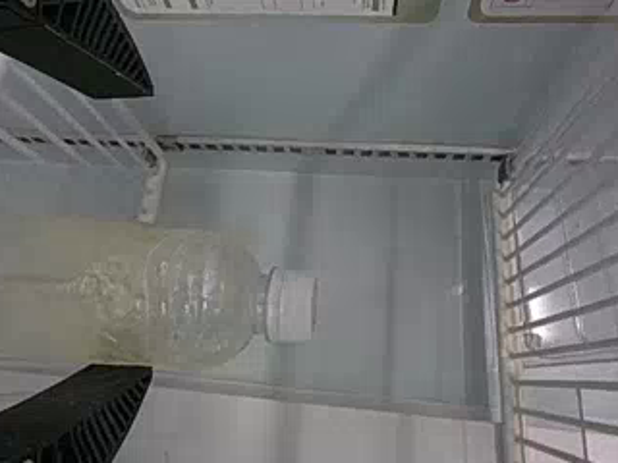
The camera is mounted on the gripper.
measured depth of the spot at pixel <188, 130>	329 millimeters
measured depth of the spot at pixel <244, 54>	244 millimeters
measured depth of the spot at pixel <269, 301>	163 millimeters
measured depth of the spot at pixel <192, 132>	331 millimeters
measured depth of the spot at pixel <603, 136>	192 millimeters
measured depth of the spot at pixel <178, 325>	158 millimeters
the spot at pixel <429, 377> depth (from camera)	309 millimeters
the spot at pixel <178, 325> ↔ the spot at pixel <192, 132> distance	212 millimeters
